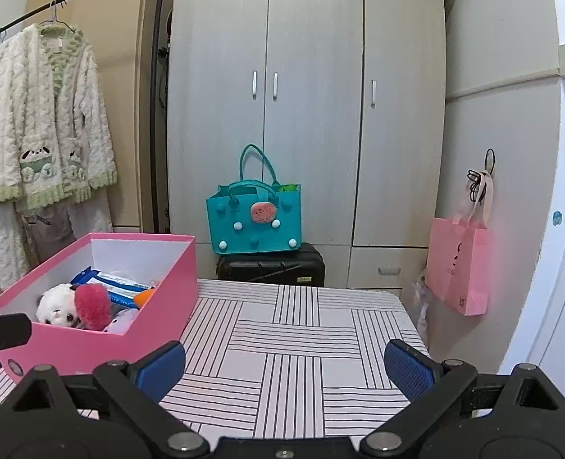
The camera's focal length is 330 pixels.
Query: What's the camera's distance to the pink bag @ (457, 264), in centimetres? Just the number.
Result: 96.4
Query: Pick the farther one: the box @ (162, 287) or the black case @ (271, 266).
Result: black case
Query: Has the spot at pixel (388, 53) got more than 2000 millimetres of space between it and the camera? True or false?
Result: False.
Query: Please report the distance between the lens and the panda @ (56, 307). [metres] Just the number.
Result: 0.359
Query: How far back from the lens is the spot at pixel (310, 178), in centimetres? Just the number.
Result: 124.5
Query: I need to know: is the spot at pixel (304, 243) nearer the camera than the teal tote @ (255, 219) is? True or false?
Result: False.
